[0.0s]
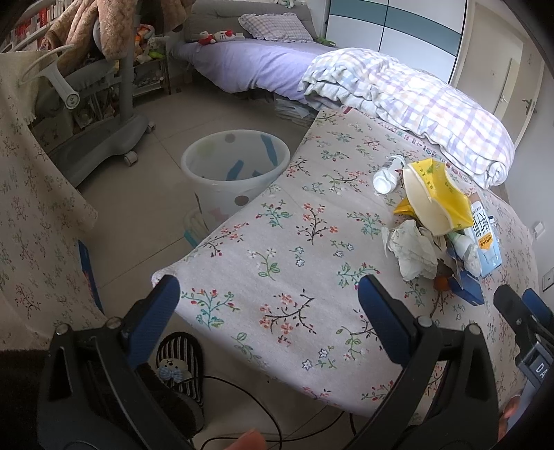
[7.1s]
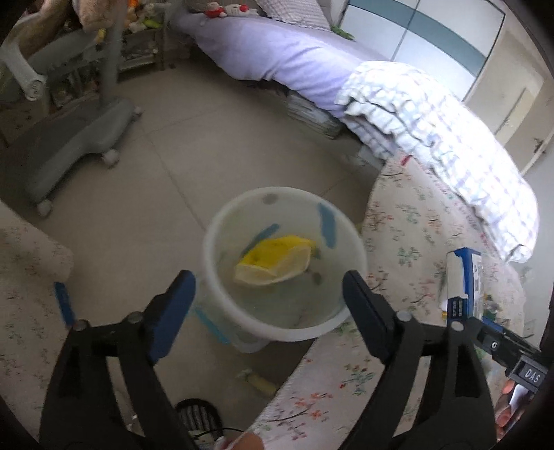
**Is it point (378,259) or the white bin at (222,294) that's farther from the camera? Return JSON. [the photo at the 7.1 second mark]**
{"result": "point (378,259)"}

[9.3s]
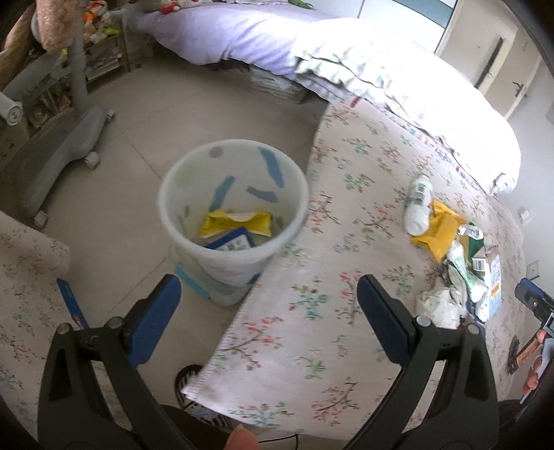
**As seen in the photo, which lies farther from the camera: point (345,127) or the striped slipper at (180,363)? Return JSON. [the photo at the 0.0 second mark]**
{"result": "point (345,127)"}

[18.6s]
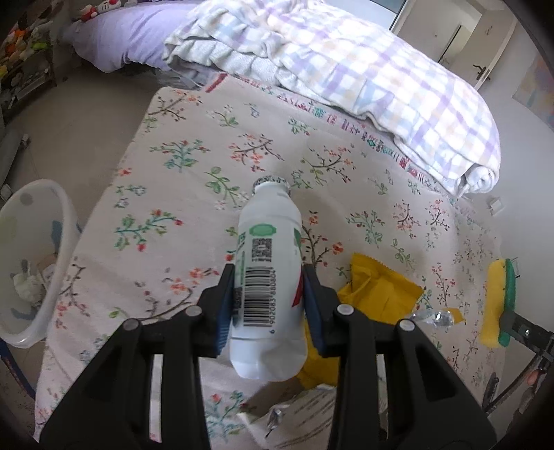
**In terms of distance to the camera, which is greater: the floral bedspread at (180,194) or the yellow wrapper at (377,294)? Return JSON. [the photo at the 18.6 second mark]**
{"result": "floral bedspread"}

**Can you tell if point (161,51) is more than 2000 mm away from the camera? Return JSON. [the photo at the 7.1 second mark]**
{"result": false}

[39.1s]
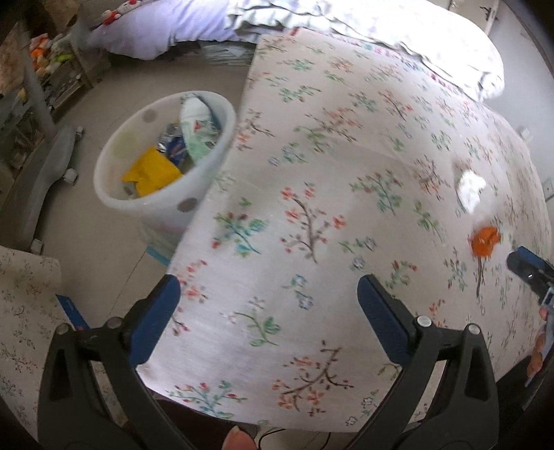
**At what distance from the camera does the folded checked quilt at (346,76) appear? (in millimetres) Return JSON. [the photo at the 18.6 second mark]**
{"result_mm": 235}

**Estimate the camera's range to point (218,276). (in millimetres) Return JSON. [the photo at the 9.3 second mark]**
{"result_mm": 318}

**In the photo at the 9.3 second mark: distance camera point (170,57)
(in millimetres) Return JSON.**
{"result_mm": 1073}

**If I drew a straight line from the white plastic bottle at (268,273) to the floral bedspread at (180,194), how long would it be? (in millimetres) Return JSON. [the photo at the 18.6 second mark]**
{"result_mm": 107}

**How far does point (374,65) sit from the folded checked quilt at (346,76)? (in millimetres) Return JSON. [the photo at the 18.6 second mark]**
{"result_mm": 52}

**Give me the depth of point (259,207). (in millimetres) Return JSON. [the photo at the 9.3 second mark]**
{"result_mm": 393}

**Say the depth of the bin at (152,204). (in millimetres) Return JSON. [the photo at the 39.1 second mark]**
{"result_mm": 165}

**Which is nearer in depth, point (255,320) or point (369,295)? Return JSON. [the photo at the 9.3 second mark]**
{"result": "point (369,295)"}

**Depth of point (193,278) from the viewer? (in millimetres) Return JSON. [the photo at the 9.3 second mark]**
{"result_mm": 366}

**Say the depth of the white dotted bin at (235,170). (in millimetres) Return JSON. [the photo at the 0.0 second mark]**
{"result_mm": 465}

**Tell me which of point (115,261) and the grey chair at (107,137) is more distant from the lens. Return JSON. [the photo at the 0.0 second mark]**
{"result": "grey chair at (107,137)"}

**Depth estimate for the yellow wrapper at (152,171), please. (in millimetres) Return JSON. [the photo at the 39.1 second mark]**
{"result_mm": 215}

